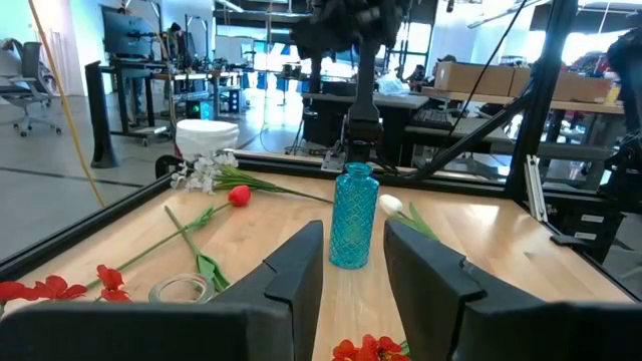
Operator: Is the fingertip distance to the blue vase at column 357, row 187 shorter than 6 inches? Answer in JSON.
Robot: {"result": false}
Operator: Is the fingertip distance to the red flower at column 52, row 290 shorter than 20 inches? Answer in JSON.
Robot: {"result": true}
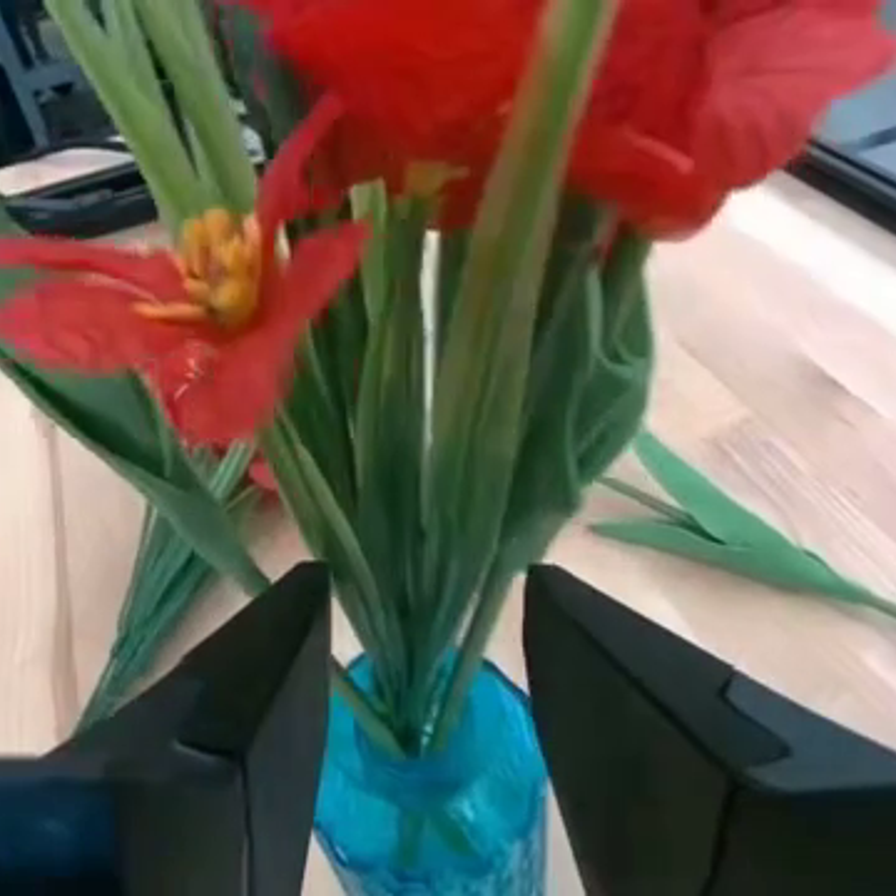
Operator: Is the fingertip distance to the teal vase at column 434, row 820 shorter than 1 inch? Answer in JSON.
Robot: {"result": false}
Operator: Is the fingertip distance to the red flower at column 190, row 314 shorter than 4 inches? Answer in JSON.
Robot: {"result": true}
